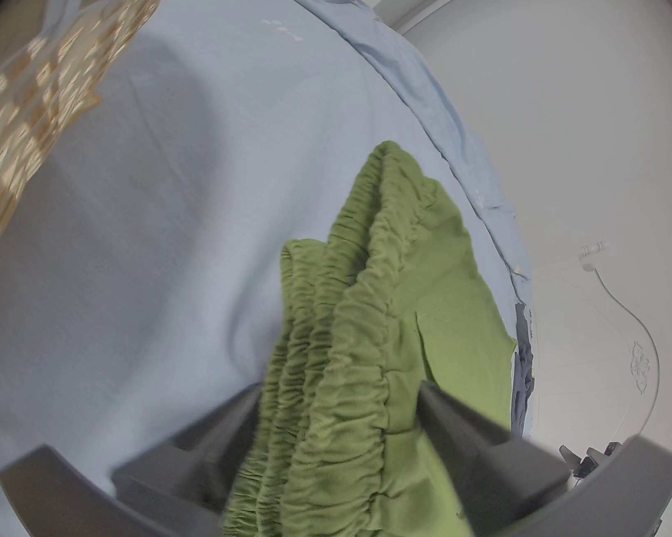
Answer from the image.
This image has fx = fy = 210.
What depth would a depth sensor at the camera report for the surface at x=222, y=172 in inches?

3.3

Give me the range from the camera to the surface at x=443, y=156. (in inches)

14.6

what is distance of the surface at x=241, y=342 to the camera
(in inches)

2.9

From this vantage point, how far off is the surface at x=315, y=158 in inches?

4.9

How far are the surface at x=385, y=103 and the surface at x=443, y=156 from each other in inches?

7.4

